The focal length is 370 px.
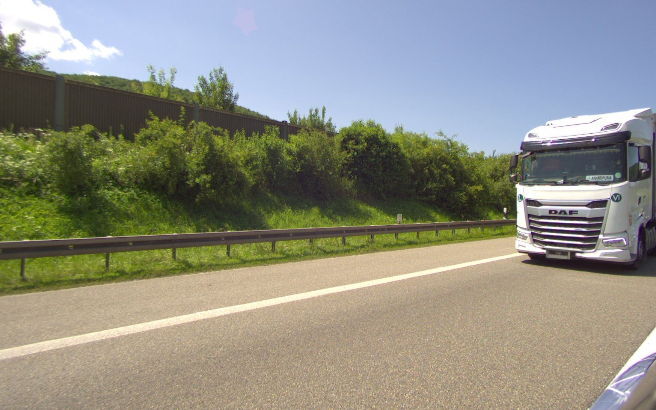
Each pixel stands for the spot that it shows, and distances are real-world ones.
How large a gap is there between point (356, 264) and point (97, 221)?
6988mm

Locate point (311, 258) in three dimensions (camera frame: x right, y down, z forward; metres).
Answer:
(-0.43, 1.36, 9.84)

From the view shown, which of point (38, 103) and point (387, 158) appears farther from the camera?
point (387, 158)

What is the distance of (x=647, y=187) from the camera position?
30.9 ft

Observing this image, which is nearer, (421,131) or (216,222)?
(216,222)

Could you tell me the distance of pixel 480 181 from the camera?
22571mm

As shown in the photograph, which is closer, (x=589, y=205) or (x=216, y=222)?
(x=589, y=205)

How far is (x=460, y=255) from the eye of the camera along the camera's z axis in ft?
35.7

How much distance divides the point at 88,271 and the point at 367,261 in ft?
19.8

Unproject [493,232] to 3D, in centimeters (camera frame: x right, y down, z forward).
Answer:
(786, 127, 1790)

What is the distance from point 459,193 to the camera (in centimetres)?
2198

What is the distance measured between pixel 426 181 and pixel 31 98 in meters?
18.3

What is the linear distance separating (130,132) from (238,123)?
493 centimetres

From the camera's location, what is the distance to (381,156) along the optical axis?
1933 centimetres

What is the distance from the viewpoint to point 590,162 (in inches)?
424

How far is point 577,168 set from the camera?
36.2 feet

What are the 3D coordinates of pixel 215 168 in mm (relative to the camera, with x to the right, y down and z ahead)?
(-3796, -1170, 12458)

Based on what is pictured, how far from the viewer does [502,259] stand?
32.8ft

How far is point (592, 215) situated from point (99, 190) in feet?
42.7

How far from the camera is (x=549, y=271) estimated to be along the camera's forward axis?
8.42 metres

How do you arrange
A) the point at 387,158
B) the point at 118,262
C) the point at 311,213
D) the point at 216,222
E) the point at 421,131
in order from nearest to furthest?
the point at 118,262 < the point at 216,222 < the point at 311,213 < the point at 387,158 < the point at 421,131

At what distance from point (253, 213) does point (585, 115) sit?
10.2 meters

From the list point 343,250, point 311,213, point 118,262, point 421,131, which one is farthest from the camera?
point 421,131
